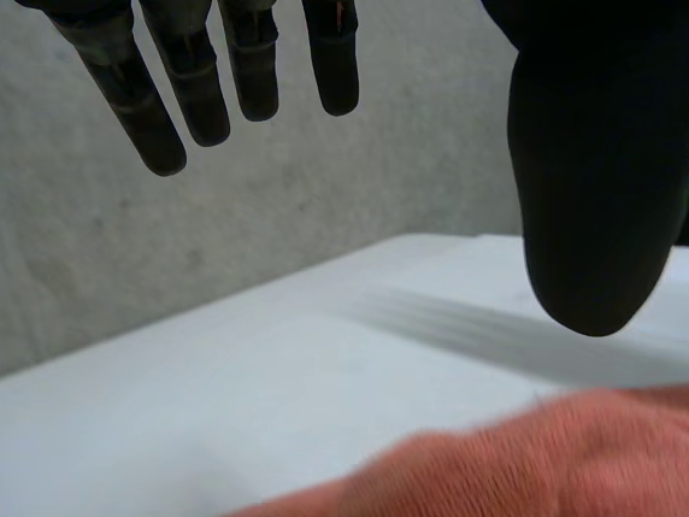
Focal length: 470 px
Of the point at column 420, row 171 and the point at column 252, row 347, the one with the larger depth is the point at column 420, row 171.
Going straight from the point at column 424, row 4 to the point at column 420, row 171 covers 0.331 m.
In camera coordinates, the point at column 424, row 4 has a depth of 0.935 m.
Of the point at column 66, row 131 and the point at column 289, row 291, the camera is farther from the point at column 289, row 291.
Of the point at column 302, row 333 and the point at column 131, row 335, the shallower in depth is the point at column 302, row 333.
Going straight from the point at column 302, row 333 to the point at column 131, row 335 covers 0.252 m.
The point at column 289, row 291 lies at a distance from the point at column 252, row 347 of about 0.192 m.
